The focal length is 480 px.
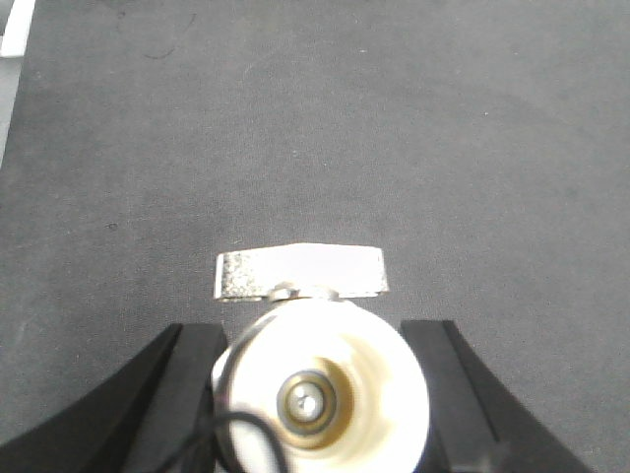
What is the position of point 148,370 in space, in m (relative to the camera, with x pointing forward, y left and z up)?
(0.098, 0.031, -0.031)

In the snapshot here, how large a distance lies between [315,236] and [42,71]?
1.371ft

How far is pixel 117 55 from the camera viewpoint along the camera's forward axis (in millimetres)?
633

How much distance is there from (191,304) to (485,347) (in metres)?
0.285

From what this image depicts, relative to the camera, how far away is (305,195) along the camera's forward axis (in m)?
0.539

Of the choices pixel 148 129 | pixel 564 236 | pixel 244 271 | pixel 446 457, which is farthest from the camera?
pixel 148 129

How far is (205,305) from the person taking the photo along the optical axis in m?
0.478

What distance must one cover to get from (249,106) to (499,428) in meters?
0.550

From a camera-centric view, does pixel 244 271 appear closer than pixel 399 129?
Yes

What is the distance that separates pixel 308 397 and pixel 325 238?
1.341ft

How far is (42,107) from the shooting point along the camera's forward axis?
0.596m

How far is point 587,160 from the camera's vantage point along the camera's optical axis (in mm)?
563

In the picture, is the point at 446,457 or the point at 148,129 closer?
the point at 446,457

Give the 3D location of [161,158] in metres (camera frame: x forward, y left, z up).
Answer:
(0.559, 0.163, 0.065)

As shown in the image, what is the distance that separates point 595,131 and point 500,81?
12.5cm

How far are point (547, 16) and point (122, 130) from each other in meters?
0.585

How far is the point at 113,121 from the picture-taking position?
1.910 feet

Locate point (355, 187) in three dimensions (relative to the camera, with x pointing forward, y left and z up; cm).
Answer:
(54.4, -5.8, 3.1)

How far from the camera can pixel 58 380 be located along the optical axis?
17.39 inches

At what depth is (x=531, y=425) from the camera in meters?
0.085

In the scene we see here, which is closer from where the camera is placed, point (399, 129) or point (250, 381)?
point (250, 381)

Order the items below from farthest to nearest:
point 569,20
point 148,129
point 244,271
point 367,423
1. point 569,20
2. point 148,129
3. point 244,271
4. point 367,423

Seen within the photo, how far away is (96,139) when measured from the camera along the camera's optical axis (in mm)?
569
